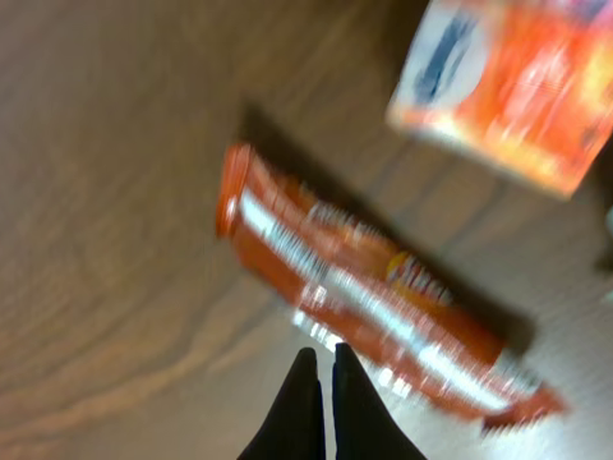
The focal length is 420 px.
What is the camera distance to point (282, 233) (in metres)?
0.18

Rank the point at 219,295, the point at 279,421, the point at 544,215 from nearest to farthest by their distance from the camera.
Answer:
the point at 279,421 → the point at 544,215 → the point at 219,295

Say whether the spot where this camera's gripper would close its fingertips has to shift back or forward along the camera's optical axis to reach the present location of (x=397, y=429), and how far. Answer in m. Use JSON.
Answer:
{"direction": "back", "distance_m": 0.036}

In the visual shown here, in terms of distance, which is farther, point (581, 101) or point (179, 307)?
point (179, 307)

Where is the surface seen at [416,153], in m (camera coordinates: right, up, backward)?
(0.048, 0.033, -0.178)

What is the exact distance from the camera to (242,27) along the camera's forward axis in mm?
183

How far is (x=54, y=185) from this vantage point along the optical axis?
236 millimetres

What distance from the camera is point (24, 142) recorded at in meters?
0.23

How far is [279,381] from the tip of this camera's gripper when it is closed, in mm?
147

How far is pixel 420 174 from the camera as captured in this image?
18.0 cm

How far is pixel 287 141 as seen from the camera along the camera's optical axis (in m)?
0.19

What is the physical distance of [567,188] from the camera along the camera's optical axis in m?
0.15

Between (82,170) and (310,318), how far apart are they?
0.487 feet

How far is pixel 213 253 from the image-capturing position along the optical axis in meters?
0.22

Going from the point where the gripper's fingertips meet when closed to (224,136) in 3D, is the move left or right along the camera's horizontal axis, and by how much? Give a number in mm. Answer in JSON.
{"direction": "left", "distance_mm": 41}

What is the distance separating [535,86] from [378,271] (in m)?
0.09

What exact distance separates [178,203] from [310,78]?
94 mm

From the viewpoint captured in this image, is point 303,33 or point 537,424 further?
point 537,424

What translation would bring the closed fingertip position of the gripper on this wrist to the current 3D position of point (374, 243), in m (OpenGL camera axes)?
(0.029, 0.029, -0.087)

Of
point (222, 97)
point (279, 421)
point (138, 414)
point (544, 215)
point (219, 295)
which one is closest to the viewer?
point (279, 421)

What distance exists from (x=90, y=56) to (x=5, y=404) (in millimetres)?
259

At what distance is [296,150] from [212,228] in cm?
6.2

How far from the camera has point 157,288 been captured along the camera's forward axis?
0.776 feet

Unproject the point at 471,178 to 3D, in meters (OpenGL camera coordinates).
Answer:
(0.071, 0.022, -0.175)

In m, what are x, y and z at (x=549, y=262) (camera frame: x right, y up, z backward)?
(0.105, -0.014, -0.176)

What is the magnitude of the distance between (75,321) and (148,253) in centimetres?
7.8

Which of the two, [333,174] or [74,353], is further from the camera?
[74,353]
